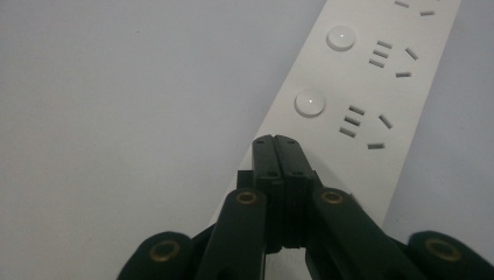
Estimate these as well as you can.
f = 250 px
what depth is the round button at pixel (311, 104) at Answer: 5 inches.
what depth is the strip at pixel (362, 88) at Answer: 5 inches.
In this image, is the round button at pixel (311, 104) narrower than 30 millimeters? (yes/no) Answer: Yes.
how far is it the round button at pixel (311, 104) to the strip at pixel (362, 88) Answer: 1 inch.
